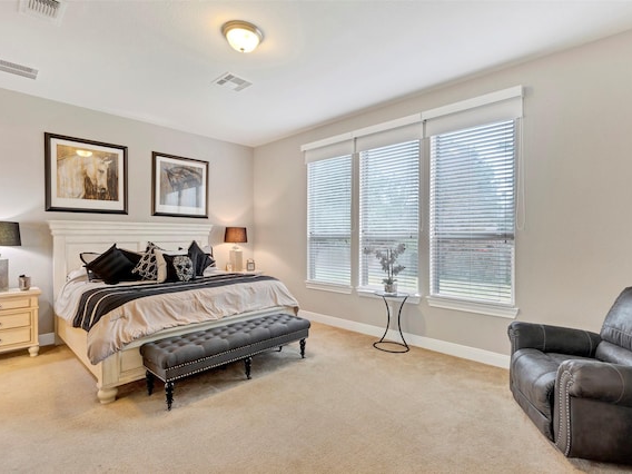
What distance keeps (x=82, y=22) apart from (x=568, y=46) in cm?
395

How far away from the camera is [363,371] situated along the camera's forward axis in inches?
123

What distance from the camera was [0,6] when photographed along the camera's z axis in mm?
2329

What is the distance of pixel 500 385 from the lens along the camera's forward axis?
279 centimetres

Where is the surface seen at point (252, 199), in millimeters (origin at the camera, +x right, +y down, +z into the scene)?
(-1162, -677, 5984)

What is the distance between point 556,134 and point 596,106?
32 cm

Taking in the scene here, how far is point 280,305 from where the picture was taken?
3688 millimetres

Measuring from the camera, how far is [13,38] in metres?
2.70

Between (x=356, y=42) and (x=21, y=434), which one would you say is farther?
(x=356, y=42)

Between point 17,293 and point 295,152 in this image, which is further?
point 295,152

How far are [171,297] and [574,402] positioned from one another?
115 inches

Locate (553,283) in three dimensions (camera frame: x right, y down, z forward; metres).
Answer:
(2.11, 0.41, 2.94)

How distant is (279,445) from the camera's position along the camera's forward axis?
6.59 feet

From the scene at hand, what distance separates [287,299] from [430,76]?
110 inches

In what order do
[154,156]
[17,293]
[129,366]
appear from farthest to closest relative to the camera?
1. [154,156]
2. [17,293]
3. [129,366]

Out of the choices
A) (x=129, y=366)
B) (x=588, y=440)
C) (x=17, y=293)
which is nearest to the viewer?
(x=588, y=440)

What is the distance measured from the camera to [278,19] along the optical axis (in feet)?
8.11

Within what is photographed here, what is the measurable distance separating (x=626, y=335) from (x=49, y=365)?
4.80m

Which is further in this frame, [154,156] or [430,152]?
[154,156]

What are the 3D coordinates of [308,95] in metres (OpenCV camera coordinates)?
(-0.08, -1.63, 3.79)

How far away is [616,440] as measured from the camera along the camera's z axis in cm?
174

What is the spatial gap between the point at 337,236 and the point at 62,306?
3.32 m

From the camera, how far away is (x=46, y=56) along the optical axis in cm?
297
